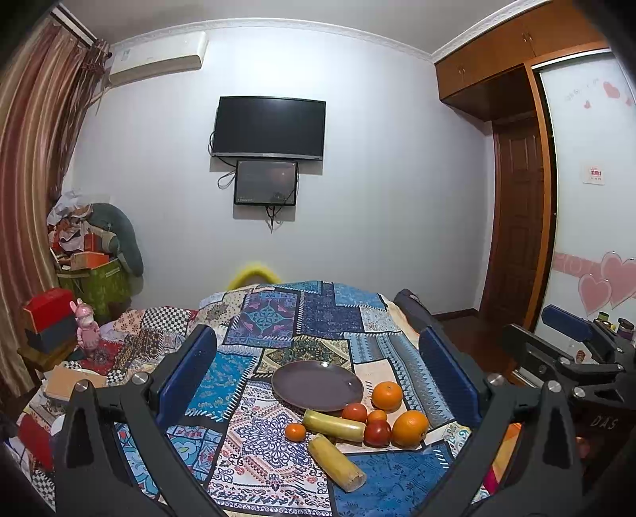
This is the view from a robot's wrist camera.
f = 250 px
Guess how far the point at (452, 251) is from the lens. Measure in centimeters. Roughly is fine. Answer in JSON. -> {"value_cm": 196}
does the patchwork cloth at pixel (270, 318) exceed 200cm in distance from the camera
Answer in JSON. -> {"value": false}
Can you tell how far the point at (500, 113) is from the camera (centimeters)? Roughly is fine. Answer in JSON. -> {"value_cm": 150}
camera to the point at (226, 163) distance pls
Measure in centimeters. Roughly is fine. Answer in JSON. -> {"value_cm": 145}
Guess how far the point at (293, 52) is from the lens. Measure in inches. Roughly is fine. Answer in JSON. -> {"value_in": 54}
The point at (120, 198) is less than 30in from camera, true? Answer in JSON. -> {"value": false}
